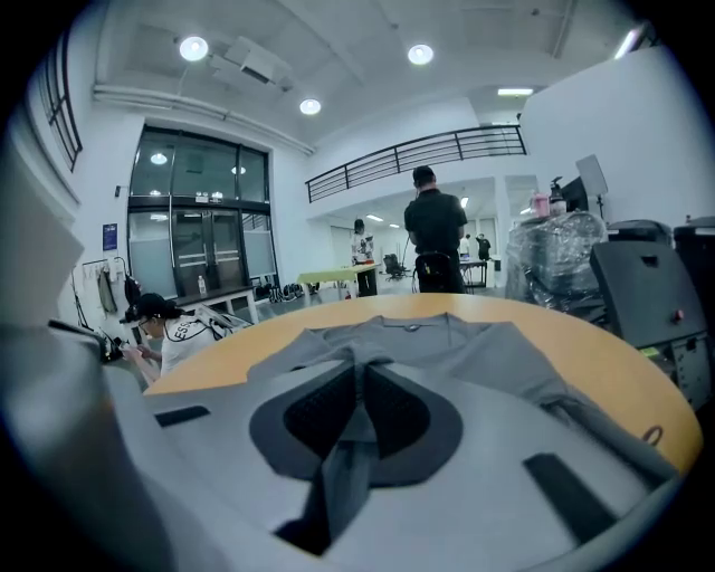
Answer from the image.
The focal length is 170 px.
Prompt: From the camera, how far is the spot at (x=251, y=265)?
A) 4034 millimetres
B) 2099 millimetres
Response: A

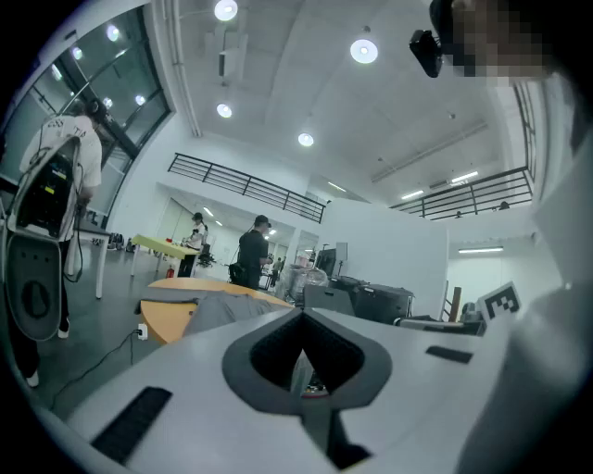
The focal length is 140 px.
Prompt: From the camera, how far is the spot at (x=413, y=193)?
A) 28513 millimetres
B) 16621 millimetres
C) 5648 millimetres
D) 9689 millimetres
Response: C

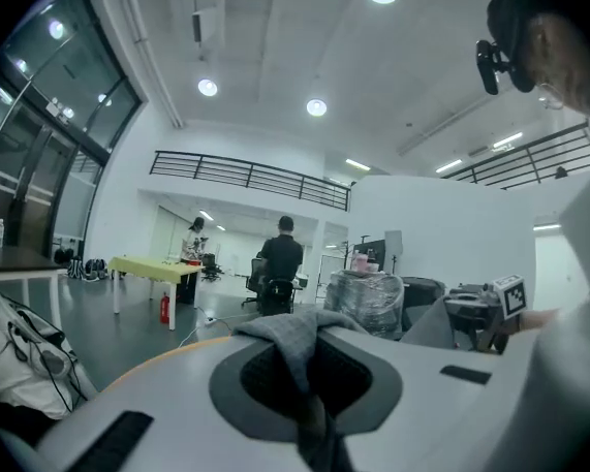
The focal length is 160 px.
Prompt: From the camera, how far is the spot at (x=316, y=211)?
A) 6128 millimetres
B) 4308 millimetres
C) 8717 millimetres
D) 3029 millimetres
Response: B

